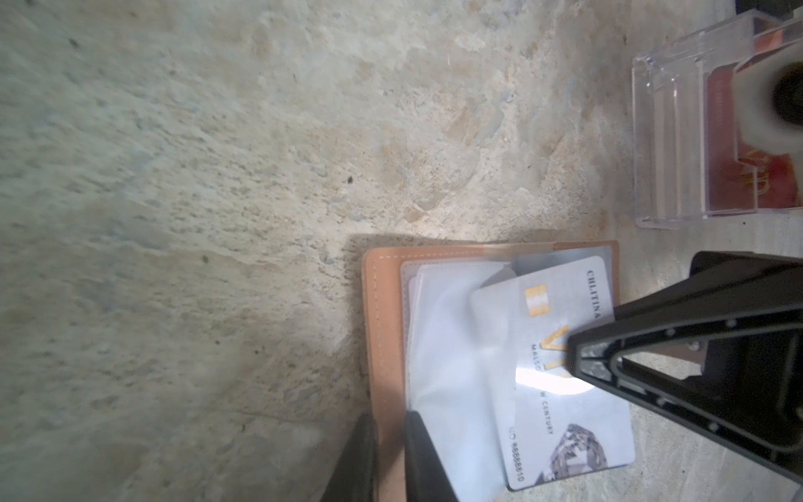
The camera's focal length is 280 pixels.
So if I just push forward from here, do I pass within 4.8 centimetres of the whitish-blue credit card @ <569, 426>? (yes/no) No
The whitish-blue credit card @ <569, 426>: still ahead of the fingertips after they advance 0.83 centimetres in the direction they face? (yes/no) Yes
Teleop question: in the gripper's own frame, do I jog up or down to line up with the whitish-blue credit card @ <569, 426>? Down
